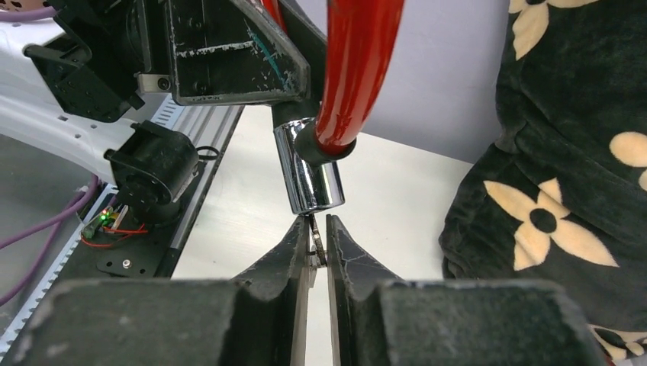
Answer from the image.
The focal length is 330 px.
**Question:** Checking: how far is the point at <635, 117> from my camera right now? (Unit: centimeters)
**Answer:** about 38.2 centimetres

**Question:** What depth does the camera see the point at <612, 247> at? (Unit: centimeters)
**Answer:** about 41.2 centimetres

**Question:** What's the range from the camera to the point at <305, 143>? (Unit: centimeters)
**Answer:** about 12.3 centimetres

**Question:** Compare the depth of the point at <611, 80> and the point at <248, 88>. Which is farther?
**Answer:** the point at <611, 80>

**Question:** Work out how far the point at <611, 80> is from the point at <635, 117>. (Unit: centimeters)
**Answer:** about 5.0 centimetres

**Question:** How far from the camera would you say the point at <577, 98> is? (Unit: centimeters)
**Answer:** about 41.6 centimetres

